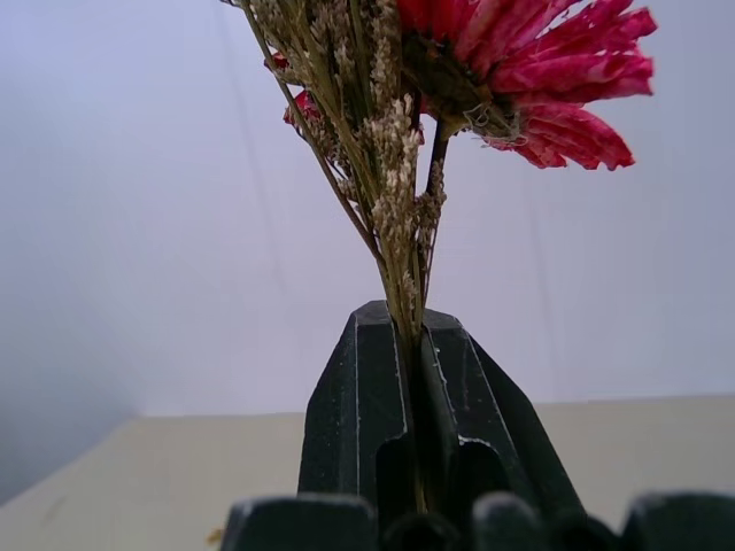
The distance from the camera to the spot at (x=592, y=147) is 101 mm.
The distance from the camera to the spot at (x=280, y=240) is 724 mm.
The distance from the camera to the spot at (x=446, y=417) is 62 mm.
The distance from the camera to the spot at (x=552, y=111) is 97 mm.
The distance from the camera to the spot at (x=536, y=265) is 593 mm.
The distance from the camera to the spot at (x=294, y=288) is 734 mm.
